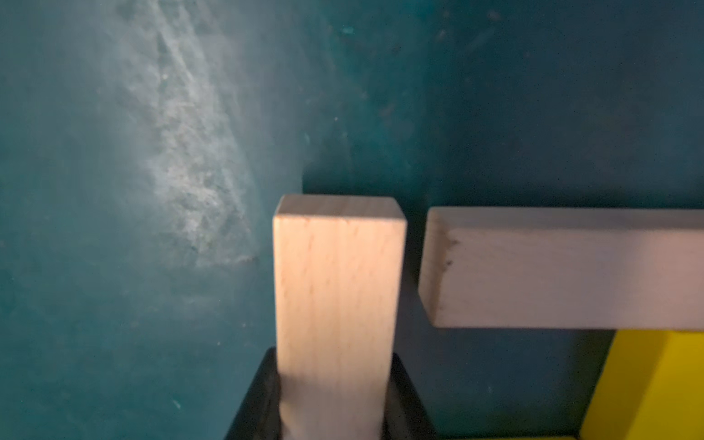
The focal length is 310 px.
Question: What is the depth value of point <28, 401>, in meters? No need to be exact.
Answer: Close to 0.11 meters.

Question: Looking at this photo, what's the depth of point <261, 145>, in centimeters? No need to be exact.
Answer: Around 8 centimeters.

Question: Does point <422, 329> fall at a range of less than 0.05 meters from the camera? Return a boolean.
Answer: False

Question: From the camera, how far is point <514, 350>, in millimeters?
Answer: 118 millimeters from the camera.

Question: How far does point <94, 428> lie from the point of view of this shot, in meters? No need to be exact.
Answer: I'd say 0.12 meters.

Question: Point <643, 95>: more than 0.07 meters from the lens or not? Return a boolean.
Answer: True

